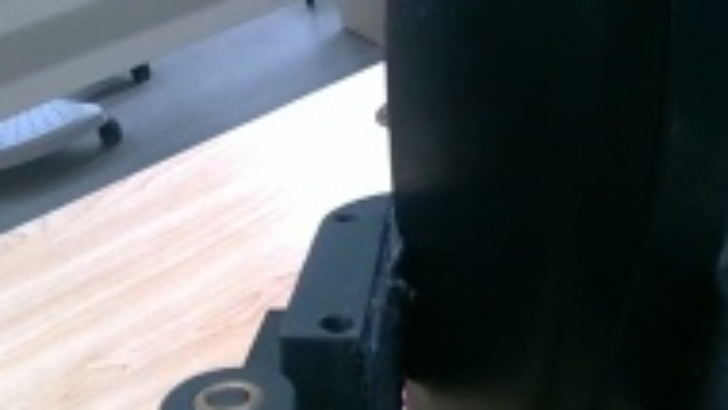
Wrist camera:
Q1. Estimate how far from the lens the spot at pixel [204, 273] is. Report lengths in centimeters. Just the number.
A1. 46.5

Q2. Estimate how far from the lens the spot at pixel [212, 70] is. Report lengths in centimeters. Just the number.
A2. 219.5

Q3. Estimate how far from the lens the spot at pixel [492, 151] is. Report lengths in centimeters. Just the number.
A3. 7.9

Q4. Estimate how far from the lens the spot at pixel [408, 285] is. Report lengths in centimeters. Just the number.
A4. 9.6

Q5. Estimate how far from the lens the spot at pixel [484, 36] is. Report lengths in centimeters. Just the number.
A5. 7.8

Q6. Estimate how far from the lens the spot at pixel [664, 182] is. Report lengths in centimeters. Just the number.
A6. 7.2

